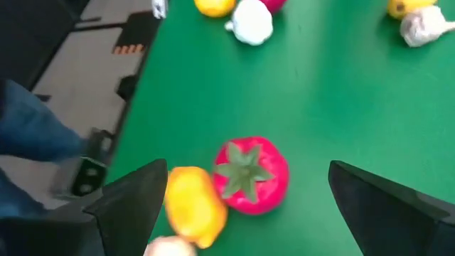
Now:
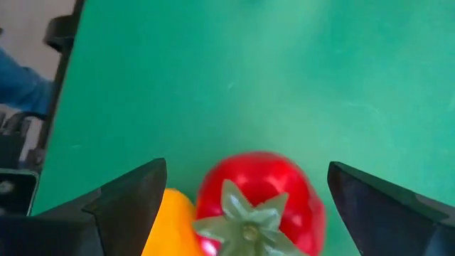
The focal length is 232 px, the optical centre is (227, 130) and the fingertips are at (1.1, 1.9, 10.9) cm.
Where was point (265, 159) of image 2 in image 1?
[252, 138]
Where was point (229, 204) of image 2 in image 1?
[230, 154]
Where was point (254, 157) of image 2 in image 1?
[246, 138]
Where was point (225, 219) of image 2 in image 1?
[227, 164]
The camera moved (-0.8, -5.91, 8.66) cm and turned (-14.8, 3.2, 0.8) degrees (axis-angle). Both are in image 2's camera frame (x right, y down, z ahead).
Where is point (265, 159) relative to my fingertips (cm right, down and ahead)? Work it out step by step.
In image 1: (252, 138)
Lens distortion: small
Without the rotation = (252, 138) rotated by (14.8, -3.2, -0.8) degrees = (239, 77)
Disparity in y = 77 - 159 = -82 px
Pixels from centre = 77 - 130 = -53 px
Depth = (focal length × move down - pixels from centre × move ahead) / disparity = (232 × (-5.91) - (-53) × 8.66) / (-82) = (-1371.12 - (-458.98)) / (-82) = -912.14 / (-82) = 11.1 cm
Right of the camera = (x - centre x) × depth / focal length = (265 - 227) × 11.1 / 232 = 1.8 cm
Down from the camera = (y - centre y) × depth / focal length = (159 - 130) × 11.1 / 232 = 1.4 cm
Offset = (right, down, depth) - fingertips = (1.8, 1.4, 11.1) - (1.1, 1.9, 10.9) = (0.7, -0.5, 0.2) cm
Is that point where the fingertips would close? yes
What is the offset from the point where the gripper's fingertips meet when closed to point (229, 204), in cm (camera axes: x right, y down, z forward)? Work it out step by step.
In image 1: (230, 154)
Lens distortion: small
Without the rotation = (230, 154) rotated by (14.8, -3.2, -0.8) degrees = (217, 94)
Disparity in y = 94 - 204 = -110 px
Pixels from centre = 94 - 130 = -36 px
Depth = (focal length × move down - pixels from centre × move ahead) / disparity = (232 × (-5.91) - (-36) × 8.66) / (-110) = (-1371.12 - (-311.76)) / (-110) = -1059.36 / (-110) = 9.6 cm
Right of the camera = (x - centre x) × depth / focal length = (229 - 227) × 9.6 / 232 = 0.1 cm
Down from the camera = (y - centre y) × depth / focal length = (204 - 130) × 9.6 / 232 = 3.1 cm
Offset = (right, down, depth) - fingertips = (0.1, 3.1, 9.6) - (1.1, 1.9, 10.9) = (-1.0, 1.2, -1.3) cm
Is that point where the fingertips would close? yes
